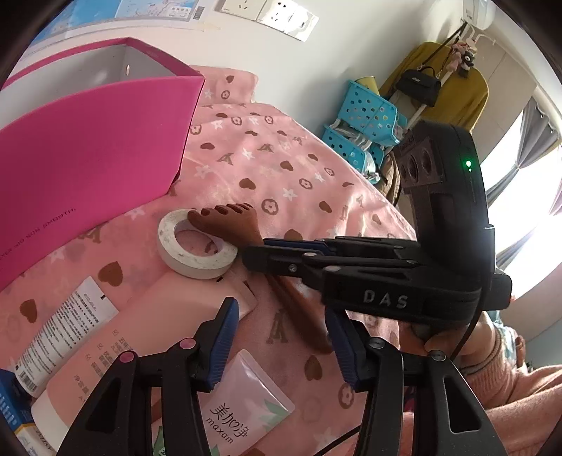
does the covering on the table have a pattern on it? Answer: yes, it does
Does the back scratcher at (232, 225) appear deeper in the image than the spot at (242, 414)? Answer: Yes.
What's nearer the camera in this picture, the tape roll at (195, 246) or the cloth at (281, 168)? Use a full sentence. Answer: Comparing the tape roll at (195, 246) and the cloth at (281, 168), the smaller distance from the camera belongs to the tape roll.
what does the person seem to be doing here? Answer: they seem to be using a black gripper to handle a brown back scratcher on a table.
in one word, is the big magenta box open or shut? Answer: open
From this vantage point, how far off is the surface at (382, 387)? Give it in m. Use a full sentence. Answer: Relative to the camera, the surface at (382, 387) sits at a depth of 0.051 meters.
